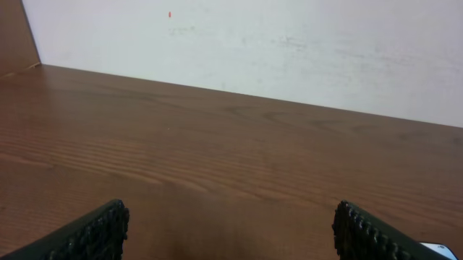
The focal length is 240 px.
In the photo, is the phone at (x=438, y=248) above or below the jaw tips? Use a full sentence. In the photo, the phone at (x=438, y=248) is below the jaw tips.
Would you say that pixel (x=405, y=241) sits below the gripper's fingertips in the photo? Yes.
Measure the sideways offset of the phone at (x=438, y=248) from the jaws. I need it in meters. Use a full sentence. The sideways correction needed to align the end effector with the phone at (x=438, y=248) is 0.248 meters right.
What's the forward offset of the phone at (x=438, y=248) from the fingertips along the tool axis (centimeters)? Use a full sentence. The approach-axis offset between the TCP and the phone at (x=438, y=248) is 12.1 centimeters.
